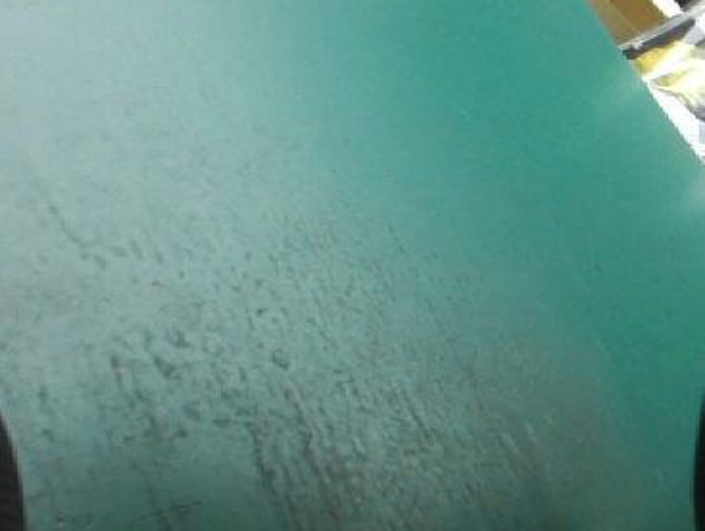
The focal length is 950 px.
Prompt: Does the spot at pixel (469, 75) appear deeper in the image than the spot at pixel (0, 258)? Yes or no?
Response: yes

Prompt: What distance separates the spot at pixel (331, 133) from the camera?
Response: 54.0 centimetres

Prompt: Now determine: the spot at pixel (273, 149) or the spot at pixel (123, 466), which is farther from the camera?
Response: the spot at pixel (273, 149)

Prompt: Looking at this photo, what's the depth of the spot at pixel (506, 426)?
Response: 49.3 centimetres

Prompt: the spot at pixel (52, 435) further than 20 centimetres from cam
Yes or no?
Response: yes

